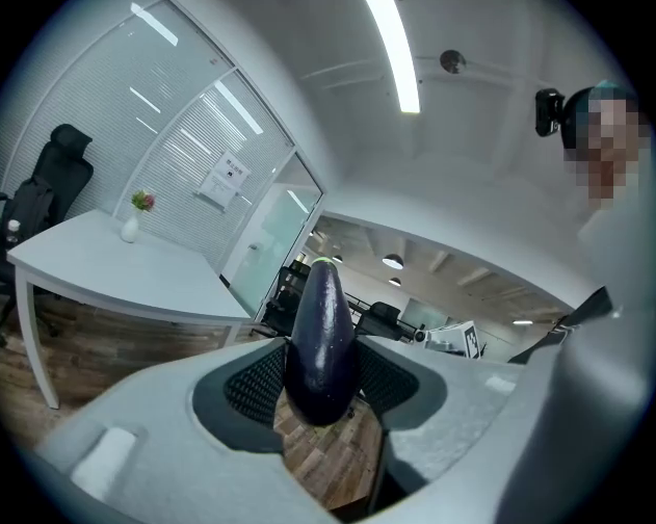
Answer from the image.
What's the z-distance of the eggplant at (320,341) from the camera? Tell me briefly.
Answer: 0.09 m, roughly.
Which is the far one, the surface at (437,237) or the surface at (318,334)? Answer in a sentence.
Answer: The surface at (437,237) sits farther back.
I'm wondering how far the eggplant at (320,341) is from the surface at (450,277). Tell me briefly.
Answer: Somewhere around 7.61 m.
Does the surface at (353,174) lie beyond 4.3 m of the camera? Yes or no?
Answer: No.
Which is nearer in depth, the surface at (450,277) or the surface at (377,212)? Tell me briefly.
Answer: The surface at (377,212), it seems.
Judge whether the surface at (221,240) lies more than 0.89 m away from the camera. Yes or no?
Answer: Yes.
